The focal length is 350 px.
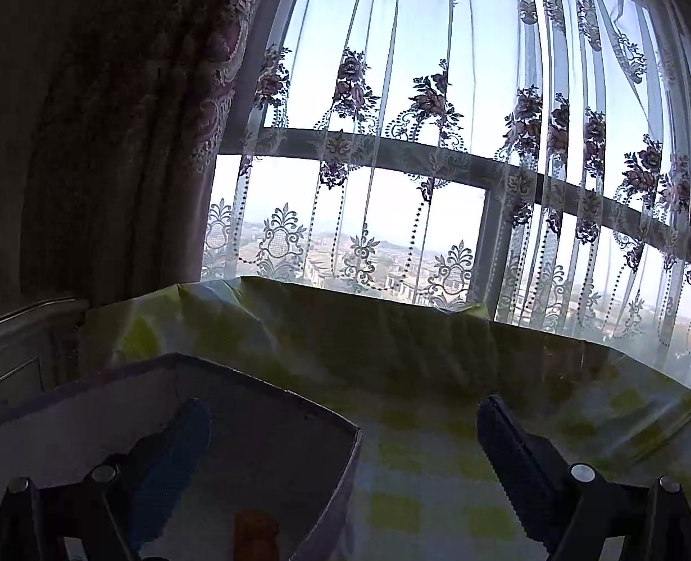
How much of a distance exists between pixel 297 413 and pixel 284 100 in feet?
2.242

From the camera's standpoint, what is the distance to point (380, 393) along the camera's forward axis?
24.69 inches

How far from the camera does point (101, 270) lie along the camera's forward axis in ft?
1.747

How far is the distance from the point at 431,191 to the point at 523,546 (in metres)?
0.649

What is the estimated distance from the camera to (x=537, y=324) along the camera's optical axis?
70.2 centimetres

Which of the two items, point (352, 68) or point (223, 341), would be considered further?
point (352, 68)

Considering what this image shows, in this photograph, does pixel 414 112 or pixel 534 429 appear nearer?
pixel 534 429

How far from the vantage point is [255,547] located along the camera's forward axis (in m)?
0.219

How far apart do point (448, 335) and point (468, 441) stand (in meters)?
0.219

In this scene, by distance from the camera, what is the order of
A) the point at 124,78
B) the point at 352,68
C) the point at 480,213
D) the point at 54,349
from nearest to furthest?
the point at 54,349 < the point at 124,78 < the point at 352,68 < the point at 480,213

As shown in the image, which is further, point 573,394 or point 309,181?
point 309,181

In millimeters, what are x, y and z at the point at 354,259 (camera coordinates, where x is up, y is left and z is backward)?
(45, -20, -730)

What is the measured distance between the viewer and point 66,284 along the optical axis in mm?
606

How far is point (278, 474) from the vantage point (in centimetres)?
33.6

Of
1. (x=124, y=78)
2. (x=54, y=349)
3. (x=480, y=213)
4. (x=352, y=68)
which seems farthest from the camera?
(x=480, y=213)

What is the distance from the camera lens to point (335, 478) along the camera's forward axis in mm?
306

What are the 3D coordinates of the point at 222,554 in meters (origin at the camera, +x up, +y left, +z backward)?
(-0.244, 0.113, -0.224)

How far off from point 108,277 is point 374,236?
0.543m

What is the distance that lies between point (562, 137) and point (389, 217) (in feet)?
1.528

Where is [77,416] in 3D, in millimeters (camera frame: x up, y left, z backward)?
(-130, 271, -249)

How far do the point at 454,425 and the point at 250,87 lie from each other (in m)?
0.843

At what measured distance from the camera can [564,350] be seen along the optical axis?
0.623 metres

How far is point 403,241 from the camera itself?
719 millimetres
